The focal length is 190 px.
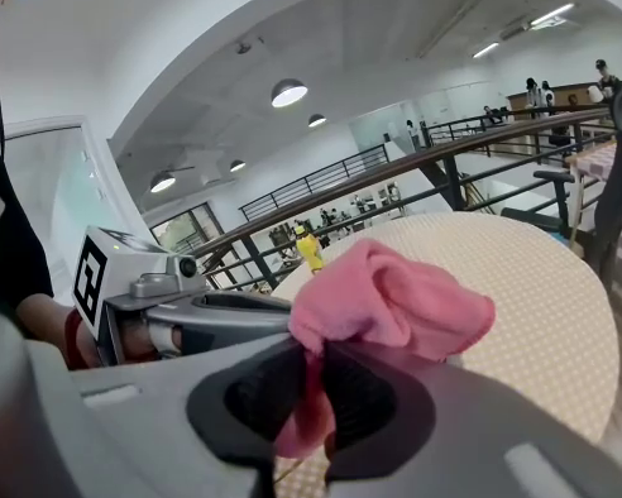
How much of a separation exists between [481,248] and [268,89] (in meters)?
5.391

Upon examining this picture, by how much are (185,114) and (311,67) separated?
3236 mm

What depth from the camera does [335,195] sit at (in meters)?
1.054

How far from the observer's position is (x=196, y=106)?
10.170ft

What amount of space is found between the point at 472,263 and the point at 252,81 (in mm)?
5062

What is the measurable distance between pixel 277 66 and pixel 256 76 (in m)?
0.538

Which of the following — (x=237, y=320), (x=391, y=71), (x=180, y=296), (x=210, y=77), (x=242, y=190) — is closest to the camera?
(x=237, y=320)

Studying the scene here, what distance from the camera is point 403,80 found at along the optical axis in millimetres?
4208

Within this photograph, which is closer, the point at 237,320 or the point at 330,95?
the point at 237,320

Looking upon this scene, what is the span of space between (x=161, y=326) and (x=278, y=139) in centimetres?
671.4

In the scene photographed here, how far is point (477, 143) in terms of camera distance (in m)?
0.718

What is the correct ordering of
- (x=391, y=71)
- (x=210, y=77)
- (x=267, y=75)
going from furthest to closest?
(x=391, y=71) > (x=267, y=75) > (x=210, y=77)

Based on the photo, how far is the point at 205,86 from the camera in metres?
2.757

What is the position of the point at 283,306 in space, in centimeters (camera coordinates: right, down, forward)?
(-2.0, 4.2, 13.7)

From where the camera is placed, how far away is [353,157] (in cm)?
596.5

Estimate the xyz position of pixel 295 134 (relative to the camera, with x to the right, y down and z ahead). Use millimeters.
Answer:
(-549, -3758, 5630)

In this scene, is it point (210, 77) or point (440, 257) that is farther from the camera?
point (210, 77)

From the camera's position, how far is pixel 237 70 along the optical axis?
2.774m

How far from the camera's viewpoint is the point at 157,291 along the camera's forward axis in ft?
0.381

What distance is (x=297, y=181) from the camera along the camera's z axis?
253.24 inches

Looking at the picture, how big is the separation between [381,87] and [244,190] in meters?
5.897

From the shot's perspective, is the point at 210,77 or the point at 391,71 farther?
the point at 391,71

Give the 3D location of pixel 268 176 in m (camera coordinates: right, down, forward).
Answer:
(-1.551, -2.619, 6.517)
